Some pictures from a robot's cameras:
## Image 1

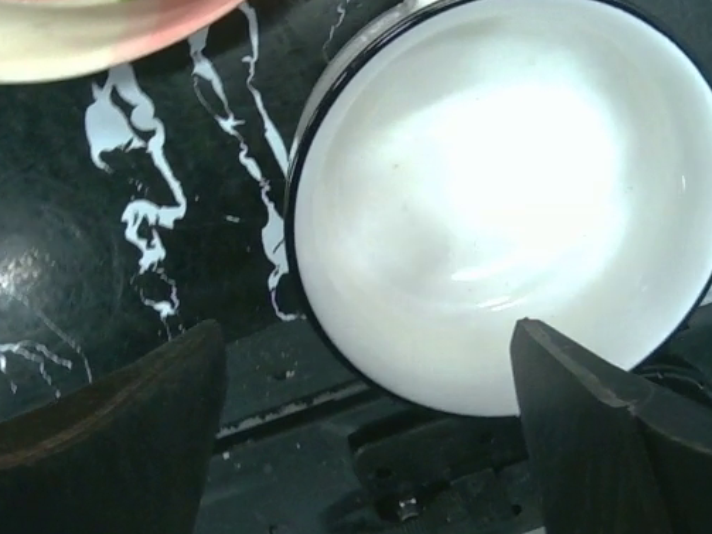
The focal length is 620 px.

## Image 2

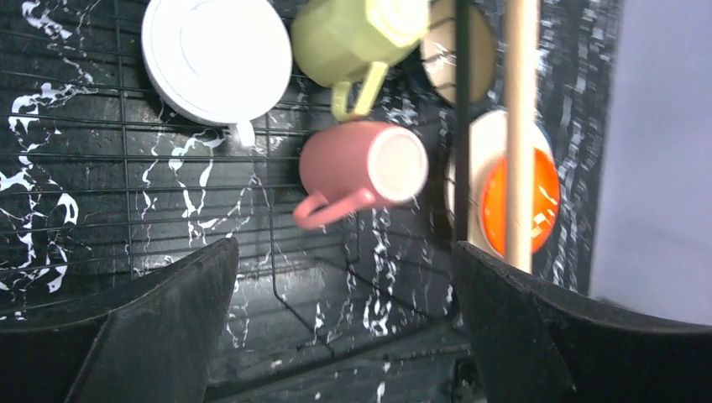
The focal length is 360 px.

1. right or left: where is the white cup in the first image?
right
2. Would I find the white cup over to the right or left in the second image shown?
left
